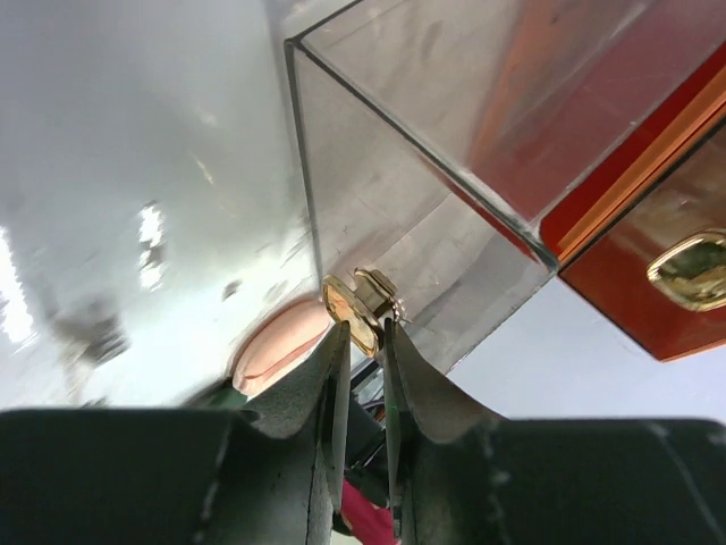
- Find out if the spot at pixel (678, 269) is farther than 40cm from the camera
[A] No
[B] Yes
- A
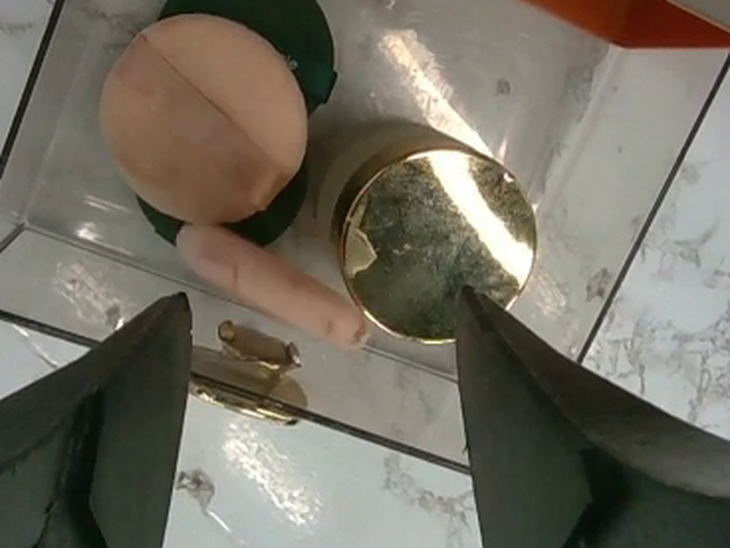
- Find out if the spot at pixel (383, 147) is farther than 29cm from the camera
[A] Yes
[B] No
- B
